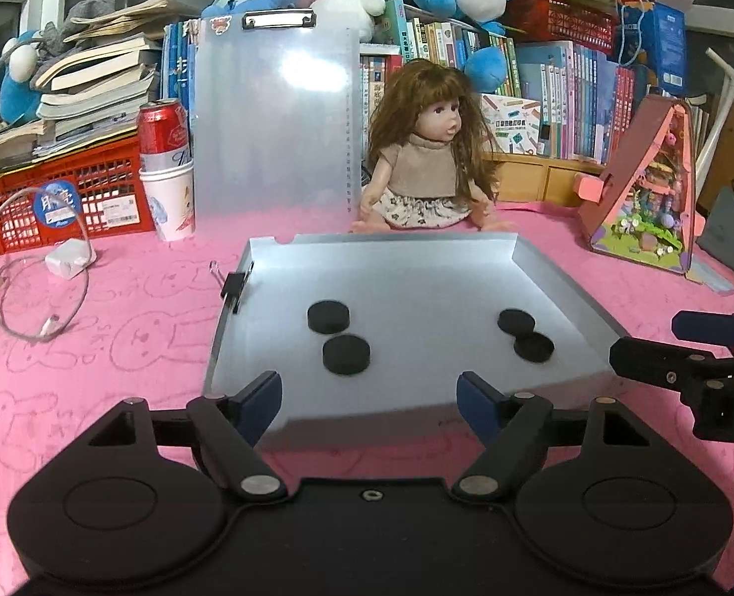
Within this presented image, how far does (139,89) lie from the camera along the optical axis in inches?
14.52

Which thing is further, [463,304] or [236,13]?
[236,13]

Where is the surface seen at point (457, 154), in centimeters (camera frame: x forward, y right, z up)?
(46.3, 12.1, 19.2)

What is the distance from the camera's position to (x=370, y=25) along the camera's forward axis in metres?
0.466

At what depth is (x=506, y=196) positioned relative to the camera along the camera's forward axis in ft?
1.915

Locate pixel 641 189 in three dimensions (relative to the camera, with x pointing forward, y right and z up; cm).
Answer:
(39.9, 38.3, 14.8)

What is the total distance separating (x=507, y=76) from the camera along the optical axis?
53.9 cm

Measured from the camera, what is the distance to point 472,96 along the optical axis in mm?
441

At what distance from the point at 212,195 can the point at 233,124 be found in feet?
0.325

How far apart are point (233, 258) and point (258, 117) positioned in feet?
0.629

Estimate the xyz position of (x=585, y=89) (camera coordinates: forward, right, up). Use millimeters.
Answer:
(531, 413, 392)

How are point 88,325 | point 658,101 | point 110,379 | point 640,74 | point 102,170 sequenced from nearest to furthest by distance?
point 110,379 → point 88,325 → point 658,101 → point 102,170 → point 640,74

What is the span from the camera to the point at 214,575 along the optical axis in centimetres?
3.8

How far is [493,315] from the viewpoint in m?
0.318

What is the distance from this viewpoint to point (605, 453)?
61 millimetres

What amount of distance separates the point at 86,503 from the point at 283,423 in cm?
13.9

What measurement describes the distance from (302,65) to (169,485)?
0.499 metres

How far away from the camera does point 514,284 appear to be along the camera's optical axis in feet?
1.196

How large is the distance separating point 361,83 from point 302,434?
432 millimetres

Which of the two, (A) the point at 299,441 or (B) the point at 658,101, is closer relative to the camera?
(A) the point at 299,441

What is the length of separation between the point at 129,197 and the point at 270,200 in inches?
8.80

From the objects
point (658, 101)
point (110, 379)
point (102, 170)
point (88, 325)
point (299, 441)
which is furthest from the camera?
point (102, 170)

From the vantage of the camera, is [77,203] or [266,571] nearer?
[266,571]
